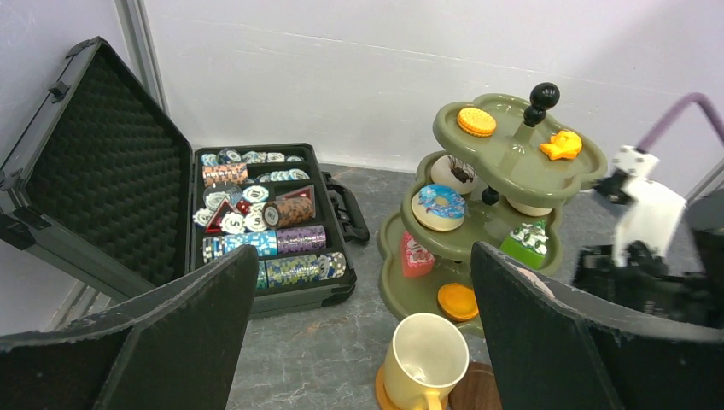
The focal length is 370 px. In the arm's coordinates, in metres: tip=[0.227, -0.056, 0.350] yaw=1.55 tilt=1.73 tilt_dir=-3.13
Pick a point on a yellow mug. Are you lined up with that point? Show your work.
Yellow mug: at (429, 354)
Spot straight below the gripper: below the picture
Error right in the picture ≈ 0.119 m
Error up in the picture ≈ 0.106 m
Picture right, in the arm's axes = (cos(yaw), sin(yaw)) = (cos(1.55), sin(1.55)) = (0.021, 1.000)
Picture up, in the arm's axes = (-sin(yaw), cos(yaw)) = (-1.000, 0.021)
Move = error right × picture right + error up × picture up = 0.119 × (0.021, 1.000) + 0.106 × (-1.000, 0.021) = (-0.104, 0.121) m
New position = tip + move = (0.227, -0.056) + (-0.104, 0.121) = (0.123, 0.065) m
Distance to move = √((-0.104)² + 0.121²) = 0.160 m
Lined up (within 0.02 m)? 0.160 ≥ 0.02, so no
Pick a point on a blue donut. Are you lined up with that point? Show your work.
Blue donut: at (433, 191)
Spot straight below the gripper: below the picture
Error right in the picture ≈ 0.115 m
Error up in the picture ≈ 0.265 m
Picture right, in the arm's axes = (cos(yaw), sin(yaw)) = (cos(1.55), sin(1.55)) = (0.021, 1.000)
Picture up, in the arm's axes = (-sin(yaw), cos(yaw)) = (-1.000, 0.021)
Move = error right × picture right + error up × picture up = 0.115 × (0.021, 1.000) + 0.265 × (-1.000, 0.021) = (-0.263, 0.121) m
New position = tip + move = (0.227, -0.056) + (-0.263, 0.121) = (-0.036, 0.065) m
Distance to move = √((-0.263)² + 0.121²) = 0.289 m
Lined up (within 0.02 m)? 0.289 ≥ 0.02, so no
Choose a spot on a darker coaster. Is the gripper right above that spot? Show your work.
Darker coaster: at (481, 393)
Spot straight below the gripper: below the picture
Error right in the picture ≈ 0.197 m
Error up in the picture ≈ 0.087 m
Picture right, in the arm's axes = (cos(yaw), sin(yaw)) = (cos(1.55), sin(1.55)) = (0.021, 1.000)
Picture up, in the arm's axes = (-sin(yaw), cos(yaw)) = (-1.000, 0.021)
Move = error right × picture right + error up × picture up = 0.197 × (0.021, 1.000) + 0.087 × (-1.000, 0.021) = (-0.083, 0.199) m
New position = tip + move = (0.227, -0.056) + (-0.083, 0.199) = (0.144, 0.143) m
Distance to move = √((-0.083)² + 0.199²) = 0.216 m
Lined up (within 0.02 m)? 0.216 ≥ 0.02, so no
